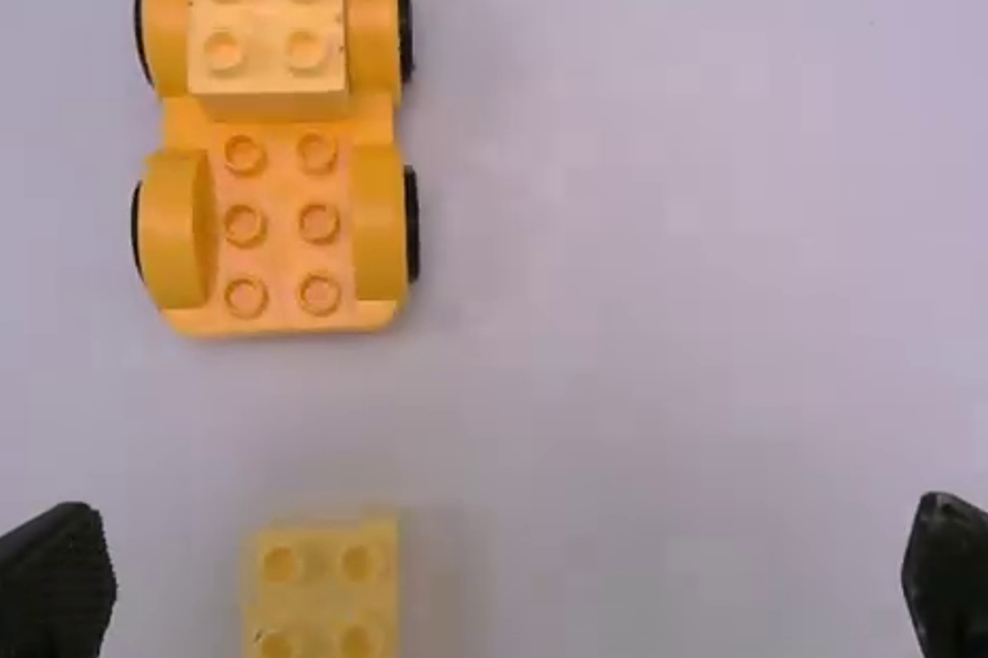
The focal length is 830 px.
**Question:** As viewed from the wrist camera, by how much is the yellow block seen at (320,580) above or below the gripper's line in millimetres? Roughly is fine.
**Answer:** Down 67 millimetres.

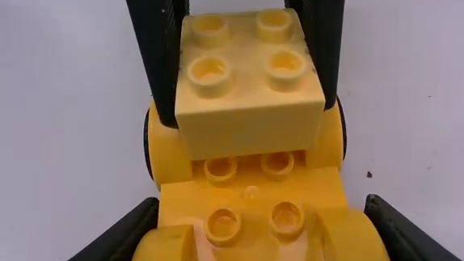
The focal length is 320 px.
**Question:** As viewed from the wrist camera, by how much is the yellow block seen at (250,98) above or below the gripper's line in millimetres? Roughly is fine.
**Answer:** Up 42 millimetres.

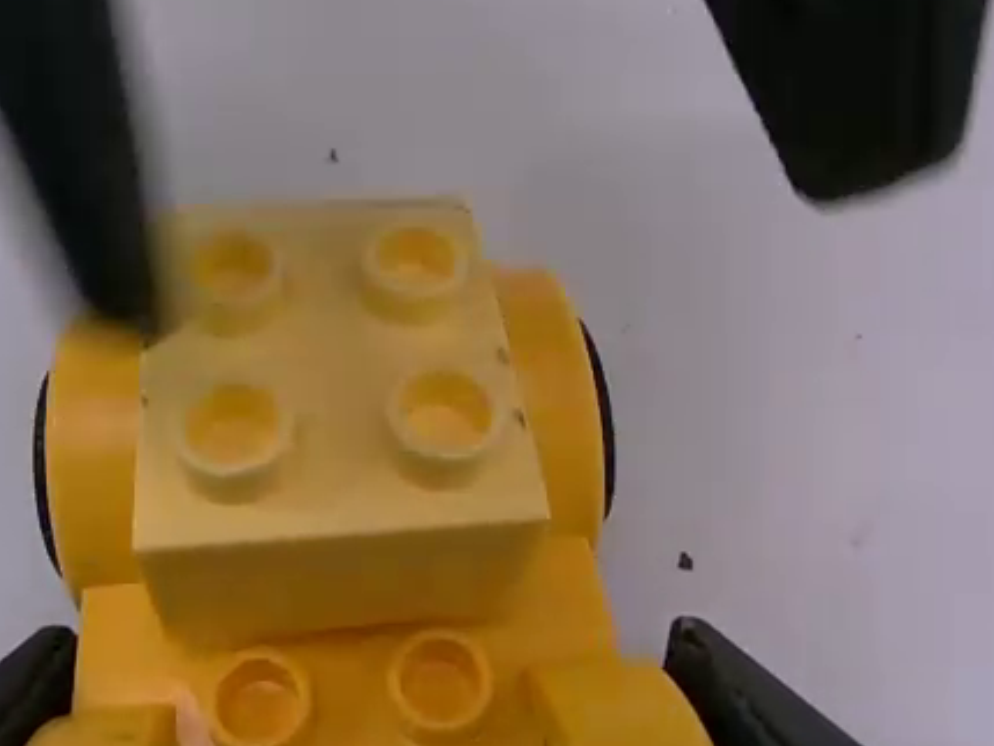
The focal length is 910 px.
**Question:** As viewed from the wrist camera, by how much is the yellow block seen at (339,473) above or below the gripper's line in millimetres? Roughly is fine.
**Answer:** Up 31 millimetres.

